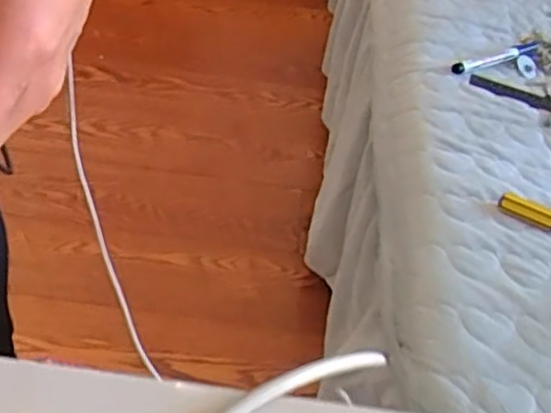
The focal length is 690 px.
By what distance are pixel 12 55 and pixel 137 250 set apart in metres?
0.92

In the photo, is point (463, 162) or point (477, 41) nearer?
point (463, 162)

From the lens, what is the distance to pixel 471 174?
67.2 cm

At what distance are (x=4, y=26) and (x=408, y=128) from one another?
1.762ft

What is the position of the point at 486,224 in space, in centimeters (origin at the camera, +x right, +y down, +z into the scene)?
(18.9, 1.6, 62.1)

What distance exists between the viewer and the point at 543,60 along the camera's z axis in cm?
83.9

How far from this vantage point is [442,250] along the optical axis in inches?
23.39

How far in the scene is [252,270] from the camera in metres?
1.13

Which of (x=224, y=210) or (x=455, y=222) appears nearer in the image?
(x=455, y=222)

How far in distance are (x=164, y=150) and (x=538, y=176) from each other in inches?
30.85

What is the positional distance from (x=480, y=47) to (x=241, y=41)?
79.7cm

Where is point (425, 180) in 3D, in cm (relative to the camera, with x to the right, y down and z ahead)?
(14.2, -2.5, 65.7)

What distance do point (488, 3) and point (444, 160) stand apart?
13.57 inches

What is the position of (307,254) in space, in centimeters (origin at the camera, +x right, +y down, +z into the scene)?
(4.9, 7.4, 108.3)

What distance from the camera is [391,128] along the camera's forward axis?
28.70 inches

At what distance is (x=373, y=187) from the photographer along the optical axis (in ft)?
2.39

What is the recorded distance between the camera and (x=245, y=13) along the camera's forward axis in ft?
5.26

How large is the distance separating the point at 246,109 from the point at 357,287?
2.228 feet

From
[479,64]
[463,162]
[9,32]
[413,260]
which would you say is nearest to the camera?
[9,32]

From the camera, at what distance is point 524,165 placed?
69.6cm

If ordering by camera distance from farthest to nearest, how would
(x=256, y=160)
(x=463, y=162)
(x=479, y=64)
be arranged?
1. (x=256, y=160)
2. (x=479, y=64)
3. (x=463, y=162)

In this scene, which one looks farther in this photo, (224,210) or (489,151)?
(224,210)

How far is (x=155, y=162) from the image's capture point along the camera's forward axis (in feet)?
4.23
